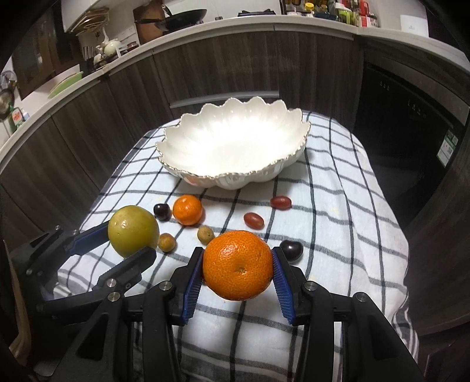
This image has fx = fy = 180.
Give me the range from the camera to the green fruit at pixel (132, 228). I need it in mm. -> 120 millimetres.
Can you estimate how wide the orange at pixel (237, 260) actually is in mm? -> 41 millimetres.
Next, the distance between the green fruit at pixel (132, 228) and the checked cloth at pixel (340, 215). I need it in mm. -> 246 millimetres.
